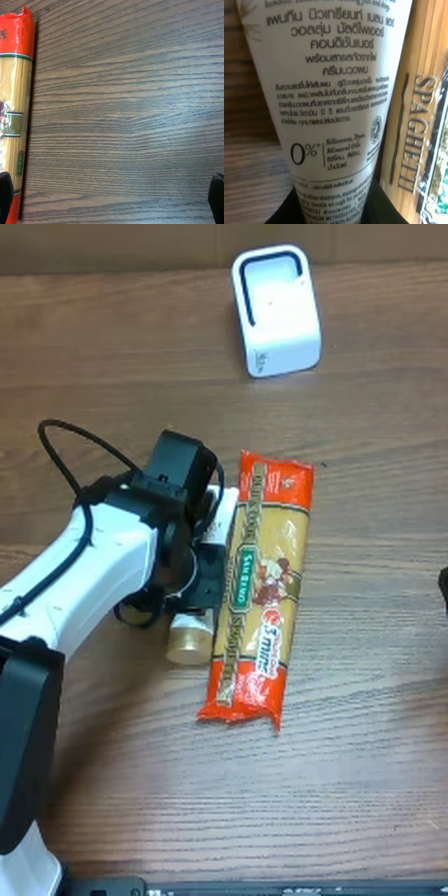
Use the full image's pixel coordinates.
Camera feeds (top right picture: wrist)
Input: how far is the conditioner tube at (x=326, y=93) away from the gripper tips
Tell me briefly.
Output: My estimate: 5.8 centimeters.
